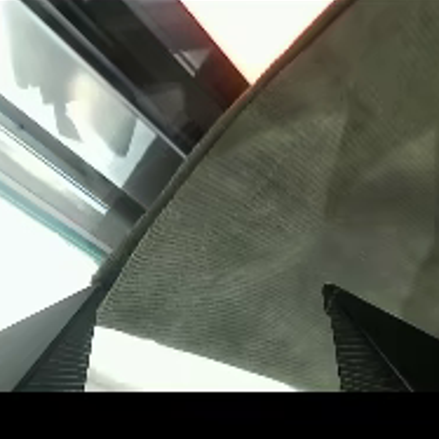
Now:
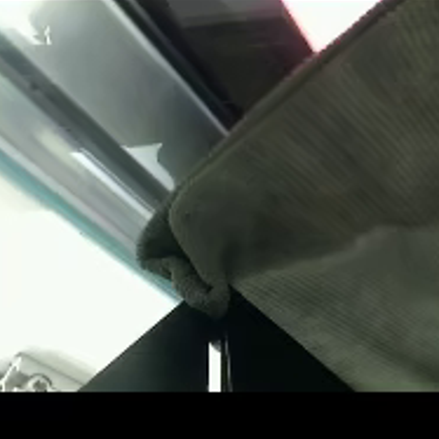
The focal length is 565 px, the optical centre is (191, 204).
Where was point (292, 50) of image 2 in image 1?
[228, 81]
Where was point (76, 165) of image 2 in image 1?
[60, 184]
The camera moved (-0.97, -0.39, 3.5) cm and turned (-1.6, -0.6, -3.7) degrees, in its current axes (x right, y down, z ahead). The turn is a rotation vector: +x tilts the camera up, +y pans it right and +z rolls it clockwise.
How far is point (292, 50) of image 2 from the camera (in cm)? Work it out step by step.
Same point in image 1: (228, 81)
Lens distortion: small
Without the rotation = (228, 81) rotated by (1.6, 0.6, 3.7) degrees = (243, 67)
Shift in x = 243 - 292 = -49 px
Pixels from centre = 243 - 191 = 52 px
Depth = (focal length * move right - pixels from centre * move ahead) / shift = (565 * (-0.97) - 52 * 3.5) / (-49) = (-548.05 - 182) / (-49) = -730.05 / (-49) = 14.9 cm
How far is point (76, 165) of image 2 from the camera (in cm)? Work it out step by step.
Same point in image 1: (60, 184)
Lens distortion: small
Without the rotation = (60, 184) rotated by (1.6, 0.6, 3.7) degrees = (68, 160)
Shift in x = 68 - 76 = -8 px, too small to triangulate
Estimated depth ~ 16.0 cm
